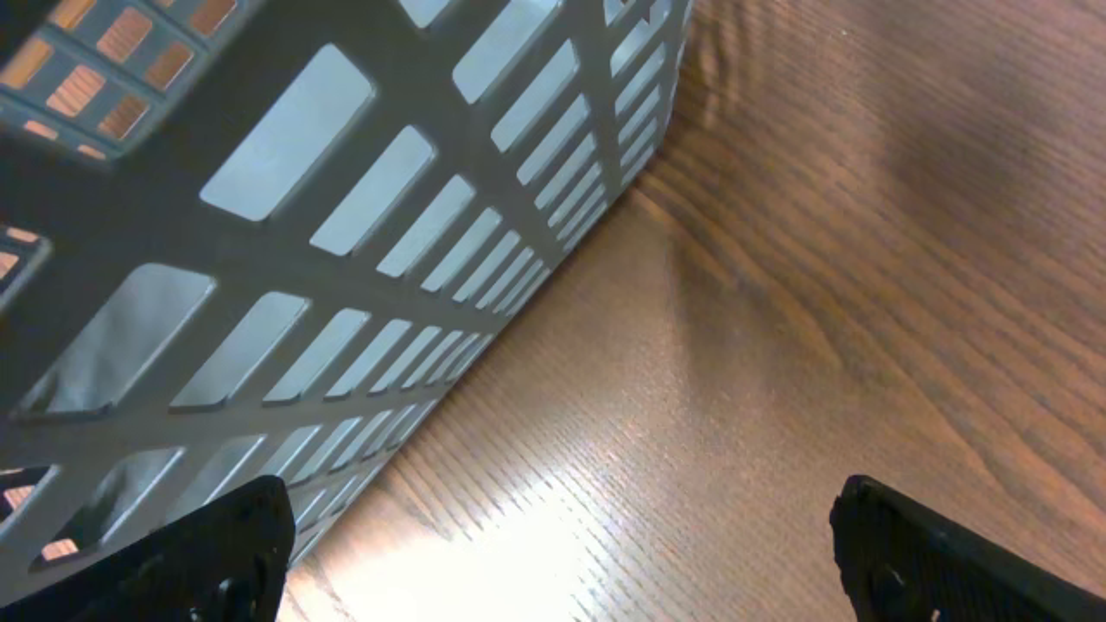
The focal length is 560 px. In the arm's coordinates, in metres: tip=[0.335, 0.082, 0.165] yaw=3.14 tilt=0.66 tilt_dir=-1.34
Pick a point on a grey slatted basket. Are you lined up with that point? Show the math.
Grey slatted basket: pixel (346, 260)
Going straight down, the gripper lands at: (619, 451)
Offset right in the picture ≈ -0.036 m
Offset up in the picture ≈ 0.043 m
Picture right, in the arm's axes = (cos(yaw), sin(yaw)) = (cos(3.14), sin(3.14)) = (-1.000, 0.002)
Picture up, in the arm's axes = (-sin(yaw), cos(yaw)) = (-0.002, -1.000)
Move = offset right × picture right + offset up × picture up = -0.036 × (-1.000, 0.002) + 0.043 × (-0.002, -1.000) = (0.036, -0.043) m
Goal = tip + move = (0.335, 0.082) + (0.036, -0.043) = (0.371, 0.039) m
Distance to move = √(0.036² + (-0.043)²) = 0.056 m
Lined up (within 0.02 m)? 0.056 ≥ 0.02, so no
